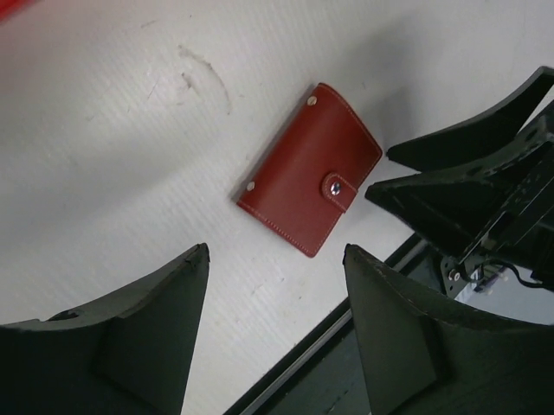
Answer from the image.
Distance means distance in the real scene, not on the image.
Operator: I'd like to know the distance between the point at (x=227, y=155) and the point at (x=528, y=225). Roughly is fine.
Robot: ~19 cm
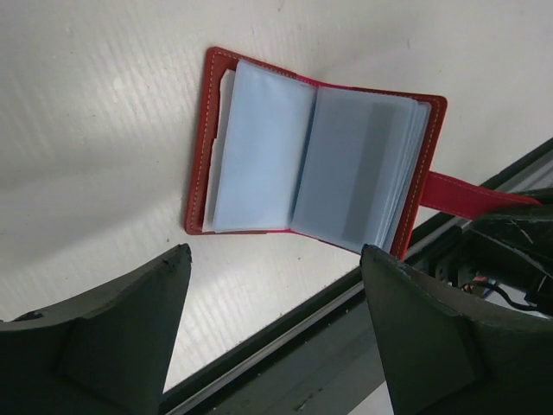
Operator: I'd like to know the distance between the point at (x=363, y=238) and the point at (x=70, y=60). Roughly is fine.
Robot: ~17 cm
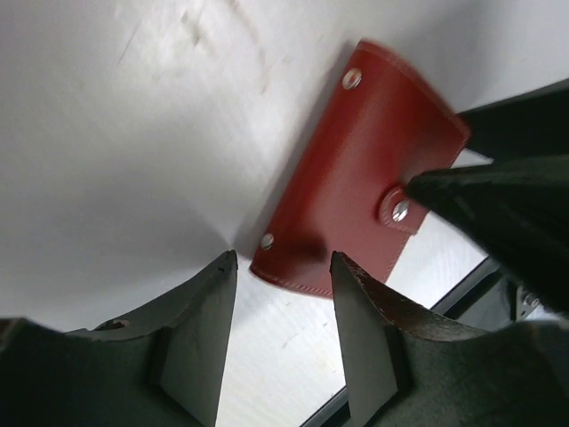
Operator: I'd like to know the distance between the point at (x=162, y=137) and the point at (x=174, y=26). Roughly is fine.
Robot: ~3 cm
